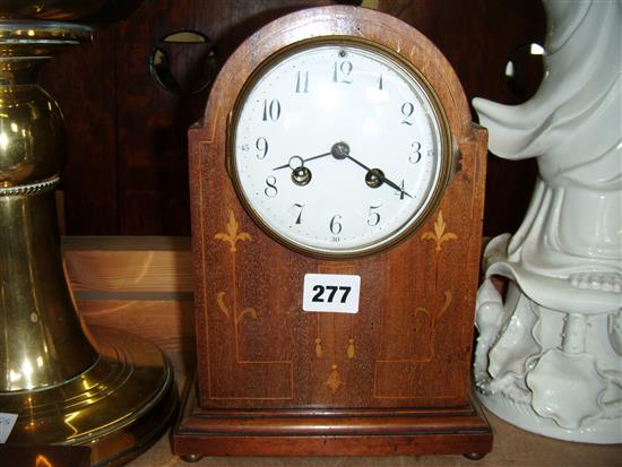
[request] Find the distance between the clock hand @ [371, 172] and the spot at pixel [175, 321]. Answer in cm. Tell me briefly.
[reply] Looks like 26.3 cm.
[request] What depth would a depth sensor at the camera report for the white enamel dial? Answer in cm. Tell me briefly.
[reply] Around 61.8 cm.
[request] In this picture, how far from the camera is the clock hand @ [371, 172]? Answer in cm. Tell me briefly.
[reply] It's about 62.5 cm away.
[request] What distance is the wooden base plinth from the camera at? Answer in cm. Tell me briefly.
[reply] Approximately 66.4 cm.
